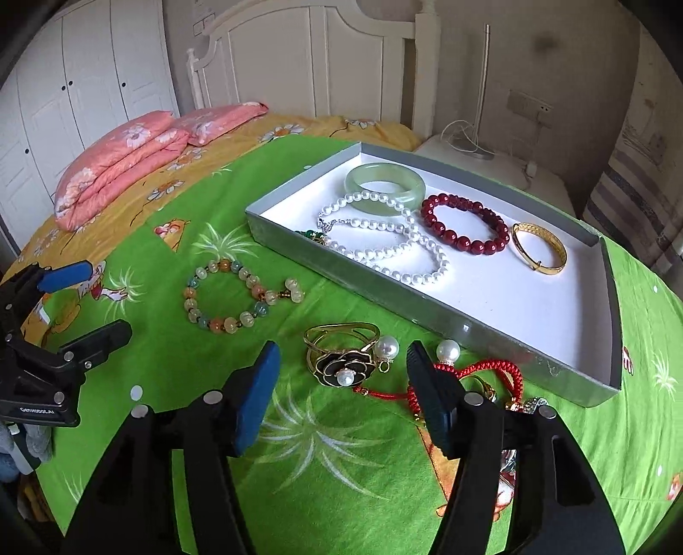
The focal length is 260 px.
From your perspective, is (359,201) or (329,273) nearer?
(329,273)

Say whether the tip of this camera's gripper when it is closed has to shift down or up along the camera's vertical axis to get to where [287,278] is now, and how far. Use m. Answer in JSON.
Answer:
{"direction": "up", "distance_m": 0.039}

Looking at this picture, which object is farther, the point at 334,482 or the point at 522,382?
the point at 522,382

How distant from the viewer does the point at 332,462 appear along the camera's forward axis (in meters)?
0.107

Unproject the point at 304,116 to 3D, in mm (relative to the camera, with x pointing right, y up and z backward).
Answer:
(-170, 718, -970)

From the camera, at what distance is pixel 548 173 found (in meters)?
0.651

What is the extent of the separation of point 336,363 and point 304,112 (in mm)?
1247

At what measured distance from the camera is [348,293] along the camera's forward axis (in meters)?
0.174

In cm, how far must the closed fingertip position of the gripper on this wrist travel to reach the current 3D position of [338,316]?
3.8

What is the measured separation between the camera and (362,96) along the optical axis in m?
0.855

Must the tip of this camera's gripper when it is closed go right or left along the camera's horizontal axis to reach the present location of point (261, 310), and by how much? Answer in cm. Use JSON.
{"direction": "left", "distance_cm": 5.3}

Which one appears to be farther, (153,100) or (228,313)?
(153,100)

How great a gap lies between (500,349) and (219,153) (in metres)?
1.045

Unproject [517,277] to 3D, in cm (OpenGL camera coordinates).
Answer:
(13.6, 0.4, -17.5)

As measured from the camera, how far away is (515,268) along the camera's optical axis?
18.1 centimetres

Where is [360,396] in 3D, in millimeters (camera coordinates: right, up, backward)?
(9, -60, -130)

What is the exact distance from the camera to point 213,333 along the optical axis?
0.157m

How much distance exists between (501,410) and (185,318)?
0.634 ft

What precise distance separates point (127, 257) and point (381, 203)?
27.5cm

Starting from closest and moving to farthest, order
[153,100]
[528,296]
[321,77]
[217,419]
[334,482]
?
[217,419] → [334,482] → [528,296] → [321,77] → [153,100]

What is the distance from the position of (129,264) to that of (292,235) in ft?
0.649

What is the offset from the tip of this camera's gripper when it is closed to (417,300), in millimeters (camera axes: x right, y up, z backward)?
(39, 27, -9)

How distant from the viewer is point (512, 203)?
0.710 feet

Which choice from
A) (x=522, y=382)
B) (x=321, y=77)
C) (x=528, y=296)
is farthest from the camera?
(x=321, y=77)

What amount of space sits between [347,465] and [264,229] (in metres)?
0.166

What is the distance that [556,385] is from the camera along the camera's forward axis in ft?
0.356

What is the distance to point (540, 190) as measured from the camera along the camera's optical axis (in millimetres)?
561
